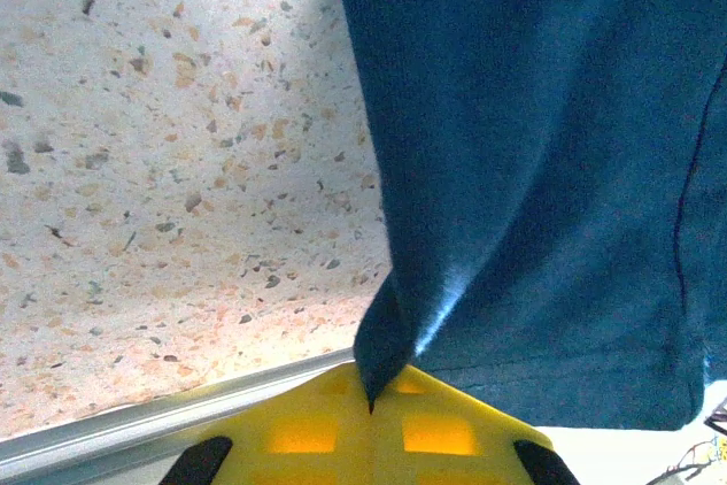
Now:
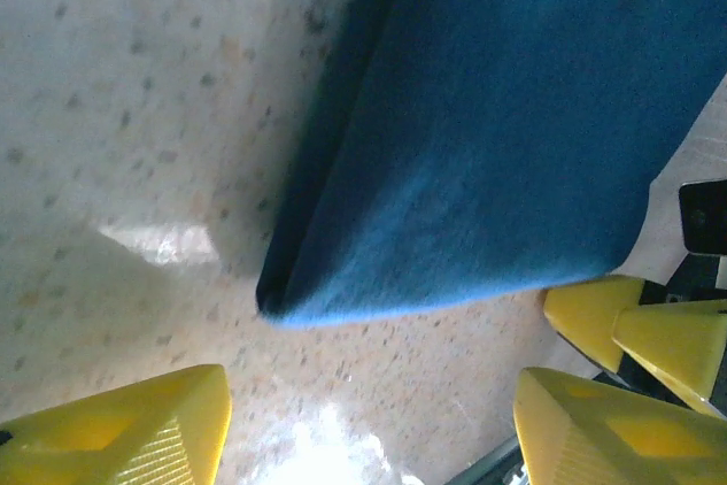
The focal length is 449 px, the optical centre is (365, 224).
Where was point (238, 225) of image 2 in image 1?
moved
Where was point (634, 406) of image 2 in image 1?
on the gripper
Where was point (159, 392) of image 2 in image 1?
on the gripper
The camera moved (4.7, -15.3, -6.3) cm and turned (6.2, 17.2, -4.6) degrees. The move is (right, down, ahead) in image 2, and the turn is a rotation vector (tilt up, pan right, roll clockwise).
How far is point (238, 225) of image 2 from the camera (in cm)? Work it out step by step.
In image 1: it moved, so can't triangulate
Depth ≈ 9.6 cm
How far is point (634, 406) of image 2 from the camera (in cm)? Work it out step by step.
In image 1: it moves with the camera, so can't triangulate
Depth ≈ 7.2 cm
